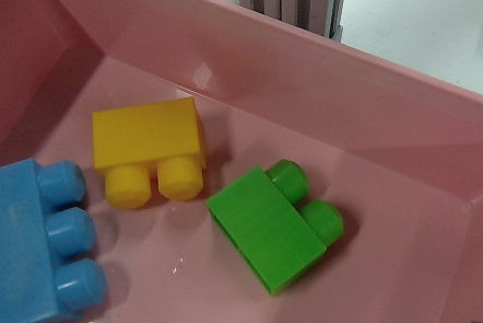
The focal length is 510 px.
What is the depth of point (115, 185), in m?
0.302
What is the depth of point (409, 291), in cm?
30.1
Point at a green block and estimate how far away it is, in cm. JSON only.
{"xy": [279, 239], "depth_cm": 28.2}
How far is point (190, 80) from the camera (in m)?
0.343
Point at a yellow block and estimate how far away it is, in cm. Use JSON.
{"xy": [143, 142], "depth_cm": 30.6}
